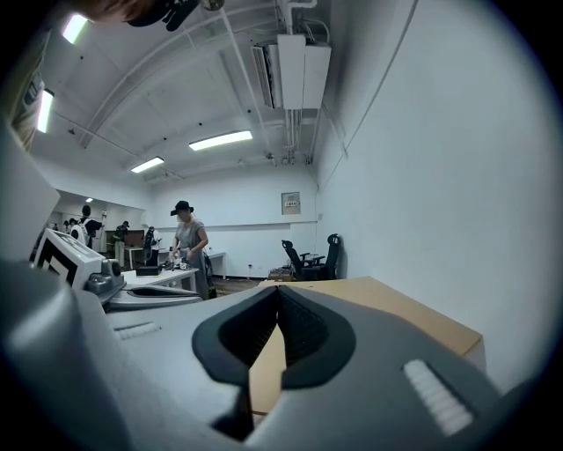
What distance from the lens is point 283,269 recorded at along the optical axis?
2.862 metres

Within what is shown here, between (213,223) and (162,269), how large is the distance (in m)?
2.233

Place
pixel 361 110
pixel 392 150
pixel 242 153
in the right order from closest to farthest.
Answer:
pixel 392 150
pixel 361 110
pixel 242 153

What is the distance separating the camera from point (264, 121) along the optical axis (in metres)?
2.031

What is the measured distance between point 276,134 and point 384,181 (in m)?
2.372

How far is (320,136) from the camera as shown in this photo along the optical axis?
2146mm

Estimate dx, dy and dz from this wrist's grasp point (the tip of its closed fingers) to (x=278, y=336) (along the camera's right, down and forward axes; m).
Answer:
(0.001, 0.416, 0.345)

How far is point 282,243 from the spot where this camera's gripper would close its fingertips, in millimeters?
2388

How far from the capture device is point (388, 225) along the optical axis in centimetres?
79.1

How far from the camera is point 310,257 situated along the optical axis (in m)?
2.903

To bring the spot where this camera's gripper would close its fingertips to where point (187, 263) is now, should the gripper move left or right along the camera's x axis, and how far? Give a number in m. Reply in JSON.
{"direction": "left", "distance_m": 1.177}

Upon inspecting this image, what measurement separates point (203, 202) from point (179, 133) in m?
1.882

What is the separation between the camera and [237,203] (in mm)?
3326

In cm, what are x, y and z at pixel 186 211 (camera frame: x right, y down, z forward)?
(-116.3, -14.6, 146.6)

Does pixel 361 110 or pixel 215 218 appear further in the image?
pixel 215 218

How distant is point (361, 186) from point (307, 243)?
2068 millimetres

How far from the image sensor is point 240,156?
9.753 feet

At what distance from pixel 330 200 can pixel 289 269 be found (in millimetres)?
1691

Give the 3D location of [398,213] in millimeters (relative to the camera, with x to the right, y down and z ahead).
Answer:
(755, -63, 684)

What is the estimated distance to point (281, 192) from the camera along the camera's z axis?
3206 millimetres

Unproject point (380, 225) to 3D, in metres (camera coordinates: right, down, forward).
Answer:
(0.780, 0.019, 0.887)

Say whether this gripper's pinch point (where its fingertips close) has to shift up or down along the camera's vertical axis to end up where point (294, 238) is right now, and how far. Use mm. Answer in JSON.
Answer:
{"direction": "down", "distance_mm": 295}

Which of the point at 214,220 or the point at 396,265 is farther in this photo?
the point at 214,220

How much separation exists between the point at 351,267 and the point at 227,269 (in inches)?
119.12

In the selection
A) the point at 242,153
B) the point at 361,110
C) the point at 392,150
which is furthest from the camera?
the point at 242,153

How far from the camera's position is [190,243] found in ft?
5.004
